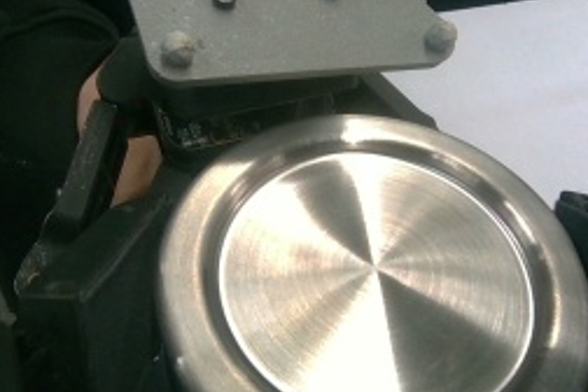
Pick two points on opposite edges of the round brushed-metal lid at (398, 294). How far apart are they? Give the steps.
True size ≈ 6.5 cm
Opposite edges: (159, 294), (586, 294)
Size in the image = 586 − 159 = 427 px
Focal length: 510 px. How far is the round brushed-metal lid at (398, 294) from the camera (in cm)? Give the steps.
Distance = focal length × true size ÷ size in the image = 510 × 6.5 ÷ 427 = 7.8 cm
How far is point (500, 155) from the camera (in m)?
0.359
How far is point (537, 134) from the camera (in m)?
0.372
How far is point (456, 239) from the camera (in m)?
0.084
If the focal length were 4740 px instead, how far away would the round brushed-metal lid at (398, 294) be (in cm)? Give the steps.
Distance = focal length × true size ÷ size in the image = 4740 × 6.5 ÷ 427 = 72.2 cm
